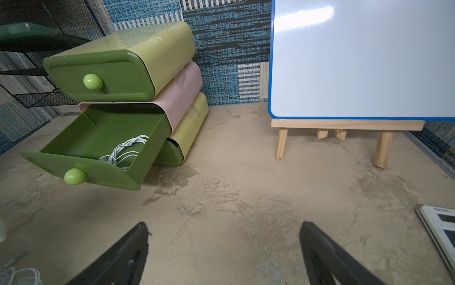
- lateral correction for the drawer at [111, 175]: Left.
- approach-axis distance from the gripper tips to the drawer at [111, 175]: 0.121 metres.
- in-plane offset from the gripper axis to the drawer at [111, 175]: Left 0.165 metres, down 0.055 metres.
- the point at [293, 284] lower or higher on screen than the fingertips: Lower.
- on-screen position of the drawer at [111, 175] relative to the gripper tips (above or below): Above.
